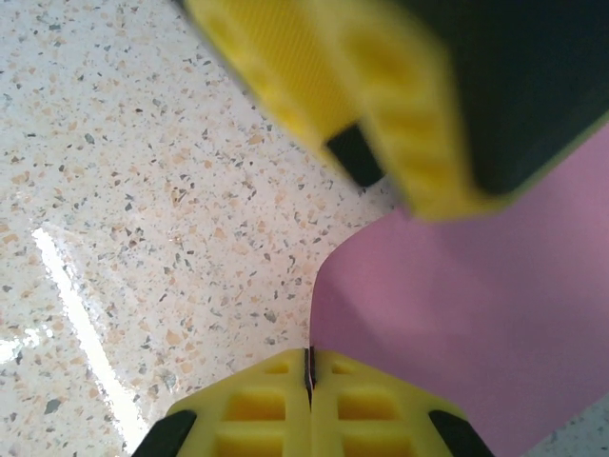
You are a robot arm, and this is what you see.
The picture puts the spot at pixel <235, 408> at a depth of 3 inches.
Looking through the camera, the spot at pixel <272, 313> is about 5 inches away.
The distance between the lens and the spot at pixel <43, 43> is 5 inches.
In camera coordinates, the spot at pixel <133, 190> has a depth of 5 inches.
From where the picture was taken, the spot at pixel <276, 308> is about 5 inches away.
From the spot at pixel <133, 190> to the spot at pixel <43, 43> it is 3 inches.
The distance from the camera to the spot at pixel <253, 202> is 5 inches.
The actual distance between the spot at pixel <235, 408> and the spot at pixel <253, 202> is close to 3 inches.
